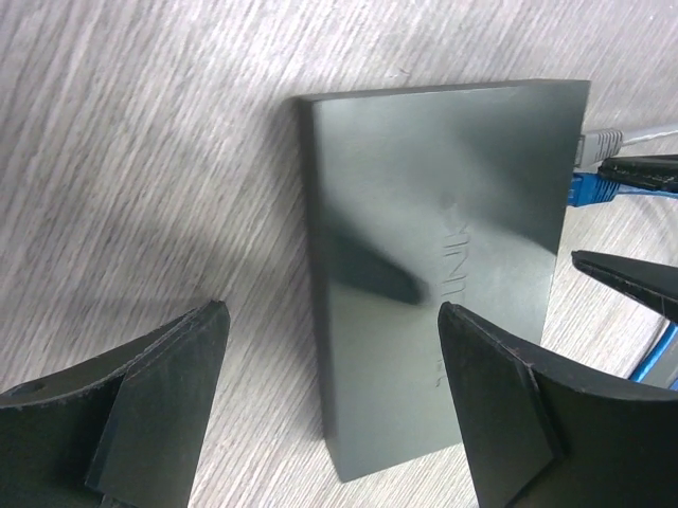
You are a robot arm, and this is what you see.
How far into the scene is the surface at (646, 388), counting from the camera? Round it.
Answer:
Depth: 0.07 m.
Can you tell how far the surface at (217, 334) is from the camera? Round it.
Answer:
Maybe 0.14 m.
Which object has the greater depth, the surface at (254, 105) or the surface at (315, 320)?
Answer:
The farther one is the surface at (315, 320).
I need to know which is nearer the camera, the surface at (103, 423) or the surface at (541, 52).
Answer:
Going with the surface at (103, 423).
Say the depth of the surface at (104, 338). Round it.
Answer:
Its depth is about 0.14 m.
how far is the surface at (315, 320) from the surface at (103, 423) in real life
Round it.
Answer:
Around 0.10 m.
